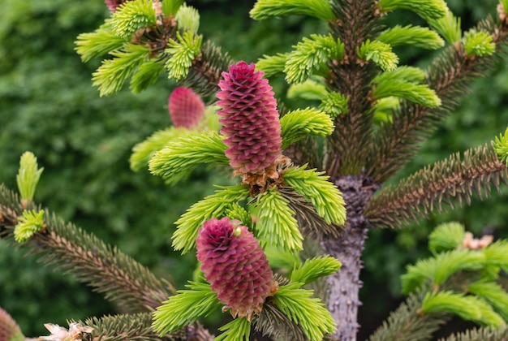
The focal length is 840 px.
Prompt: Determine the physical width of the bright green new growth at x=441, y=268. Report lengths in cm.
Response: 1.6 cm wide.

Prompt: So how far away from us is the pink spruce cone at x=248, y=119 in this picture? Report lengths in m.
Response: Roughly 0.331 m.

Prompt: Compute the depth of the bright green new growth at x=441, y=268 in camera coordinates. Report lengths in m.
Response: Around 0.490 m.

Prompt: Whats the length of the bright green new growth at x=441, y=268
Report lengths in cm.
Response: around 5.0 cm

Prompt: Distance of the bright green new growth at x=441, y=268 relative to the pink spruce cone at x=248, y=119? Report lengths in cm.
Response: 20.9 cm or so.

